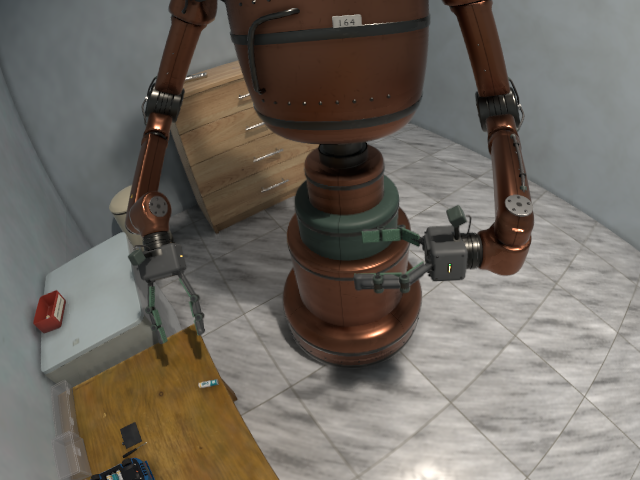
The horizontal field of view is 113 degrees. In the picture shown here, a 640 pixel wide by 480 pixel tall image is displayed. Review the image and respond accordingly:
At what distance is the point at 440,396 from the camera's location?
3.206 feet

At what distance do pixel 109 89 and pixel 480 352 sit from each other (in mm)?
2095

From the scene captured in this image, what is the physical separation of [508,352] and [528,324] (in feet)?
0.571

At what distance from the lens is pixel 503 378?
0.976 m

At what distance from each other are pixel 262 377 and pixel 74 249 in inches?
47.67

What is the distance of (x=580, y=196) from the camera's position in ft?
5.027

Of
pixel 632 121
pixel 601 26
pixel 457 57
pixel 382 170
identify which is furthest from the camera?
pixel 457 57

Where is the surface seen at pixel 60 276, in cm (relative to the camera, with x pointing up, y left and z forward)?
(-13.4, 95.4, 91.9)

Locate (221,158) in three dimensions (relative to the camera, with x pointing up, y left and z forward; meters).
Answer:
(0.398, 0.481, 1.499)

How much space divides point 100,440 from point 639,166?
2499 millimetres

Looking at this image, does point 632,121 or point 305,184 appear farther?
point 632,121

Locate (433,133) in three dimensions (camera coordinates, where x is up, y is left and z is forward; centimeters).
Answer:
(85.7, -91.3, 240.3)

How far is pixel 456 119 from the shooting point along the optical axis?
214.6 cm

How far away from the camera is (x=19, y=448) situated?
38.4 cm

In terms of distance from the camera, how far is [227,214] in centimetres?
169.5

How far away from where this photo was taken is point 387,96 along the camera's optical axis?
0.526 m

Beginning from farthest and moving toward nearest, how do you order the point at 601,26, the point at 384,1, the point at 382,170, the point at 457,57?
the point at 457,57
the point at 601,26
the point at 382,170
the point at 384,1

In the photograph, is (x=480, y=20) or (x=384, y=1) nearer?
(x=384, y=1)

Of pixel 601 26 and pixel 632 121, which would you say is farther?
pixel 632 121

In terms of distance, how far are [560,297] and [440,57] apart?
177.5 cm

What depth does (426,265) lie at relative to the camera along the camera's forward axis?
0.495m

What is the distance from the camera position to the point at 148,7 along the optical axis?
3.863ft

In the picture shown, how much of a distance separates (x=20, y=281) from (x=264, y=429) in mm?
973
